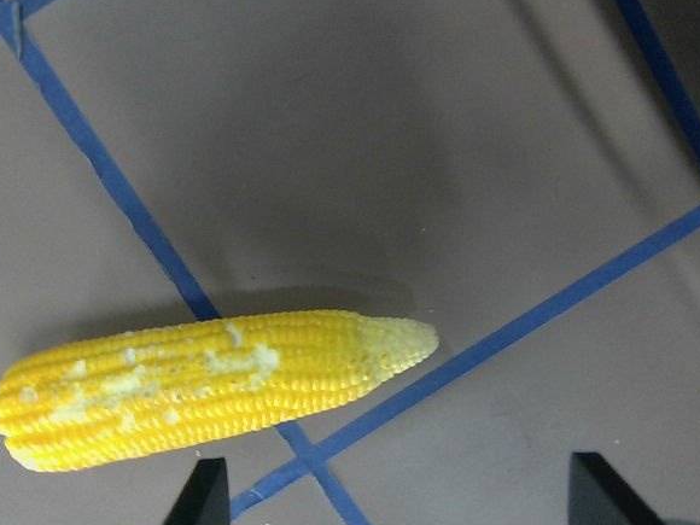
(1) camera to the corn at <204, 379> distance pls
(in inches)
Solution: 8.7 inches
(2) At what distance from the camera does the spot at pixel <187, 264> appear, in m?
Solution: 0.259 metres
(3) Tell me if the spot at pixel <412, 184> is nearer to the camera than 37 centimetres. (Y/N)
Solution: Y
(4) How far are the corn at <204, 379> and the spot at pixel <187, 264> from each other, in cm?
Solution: 6.1 centimetres
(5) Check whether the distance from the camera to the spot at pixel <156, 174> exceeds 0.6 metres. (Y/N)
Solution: N
